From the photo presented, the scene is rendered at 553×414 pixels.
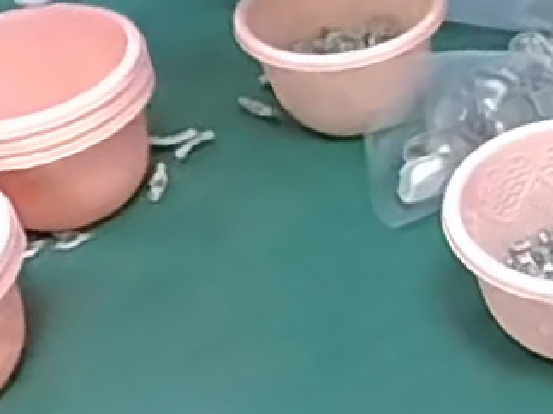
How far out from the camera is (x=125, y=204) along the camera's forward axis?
29.88 inches

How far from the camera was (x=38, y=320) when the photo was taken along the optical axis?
27.33 inches

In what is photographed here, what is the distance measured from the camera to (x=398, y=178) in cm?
71.3

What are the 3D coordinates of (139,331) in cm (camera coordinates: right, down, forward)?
(-8.3, 7.8, 67.3)

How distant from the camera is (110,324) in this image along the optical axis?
68.3 cm

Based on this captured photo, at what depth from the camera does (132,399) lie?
0.630 metres

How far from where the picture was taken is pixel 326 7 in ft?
2.719

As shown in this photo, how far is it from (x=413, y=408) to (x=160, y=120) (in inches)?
14.26

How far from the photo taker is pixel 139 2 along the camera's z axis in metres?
0.984

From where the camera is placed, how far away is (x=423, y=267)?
639 millimetres

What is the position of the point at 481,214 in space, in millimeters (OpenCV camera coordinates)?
(122, 4, 609)

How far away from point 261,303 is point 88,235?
5.97 inches

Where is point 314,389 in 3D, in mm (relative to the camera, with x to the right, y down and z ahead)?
(22, 105, 600)

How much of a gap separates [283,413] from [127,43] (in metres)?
0.277

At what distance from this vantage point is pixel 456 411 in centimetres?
55.5
